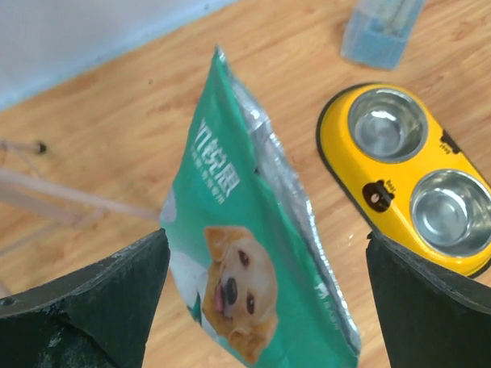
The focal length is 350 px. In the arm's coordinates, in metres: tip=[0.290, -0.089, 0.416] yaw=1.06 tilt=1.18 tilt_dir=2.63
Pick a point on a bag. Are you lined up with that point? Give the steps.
Bag: pixel (248, 264)
Going straight down, the gripper lands at: (265, 263)
Gap right in the picture ≈ -0.012 m
Gap up in the picture ≈ 0.001 m
Picture right, in the arm's axes = (cos(yaw), sin(yaw)) = (cos(1.06), sin(1.06)) = (0.489, 0.872)
Picture up, in the arm's axes = (-sin(yaw), cos(yaw)) = (-0.872, 0.489)
Move = gap right × picture right + gap up × picture up = -0.012 × (0.489, 0.872) + 0.001 × (-0.872, 0.489) = (-0.007, -0.010) m
Goal = tip + move = (0.290, -0.089) + (-0.007, -0.010) = (0.283, -0.099) m
Distance to move = √((-0.007)² + (-0.010)²) = 0.012 m
Lined up (within 0.02 m)? 0.012 < 0.02, so yes
